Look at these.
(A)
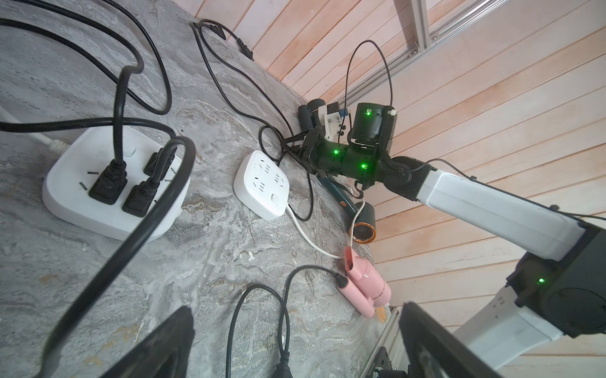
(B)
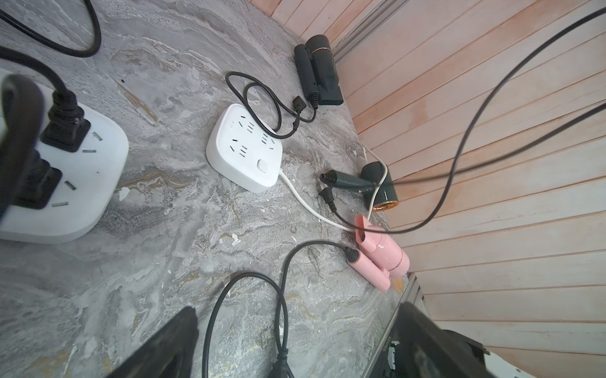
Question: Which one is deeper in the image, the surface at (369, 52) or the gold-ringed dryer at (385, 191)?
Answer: the surface at (369, 52)

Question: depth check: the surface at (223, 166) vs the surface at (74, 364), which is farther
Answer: the surface at (223, 166)

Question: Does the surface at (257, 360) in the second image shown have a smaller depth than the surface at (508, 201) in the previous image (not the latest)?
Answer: yes

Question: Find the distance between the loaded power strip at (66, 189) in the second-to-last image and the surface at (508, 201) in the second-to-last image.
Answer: 0.48 metres

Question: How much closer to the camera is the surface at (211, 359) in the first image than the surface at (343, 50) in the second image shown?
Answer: 0.47 metres

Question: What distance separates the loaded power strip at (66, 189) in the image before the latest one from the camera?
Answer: 0.16 metres

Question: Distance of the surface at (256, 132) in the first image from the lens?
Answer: 0.43 metres

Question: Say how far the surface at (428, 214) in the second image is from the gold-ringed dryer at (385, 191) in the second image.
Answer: 0.23 metres

